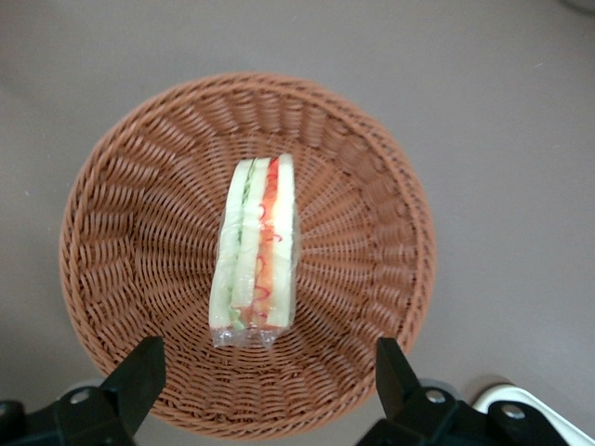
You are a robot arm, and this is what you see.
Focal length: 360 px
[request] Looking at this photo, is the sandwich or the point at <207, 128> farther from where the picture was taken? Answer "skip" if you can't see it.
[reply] The farther one is the point at <207, 128>.
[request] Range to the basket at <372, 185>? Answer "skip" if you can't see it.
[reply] 30.8 centimetres.
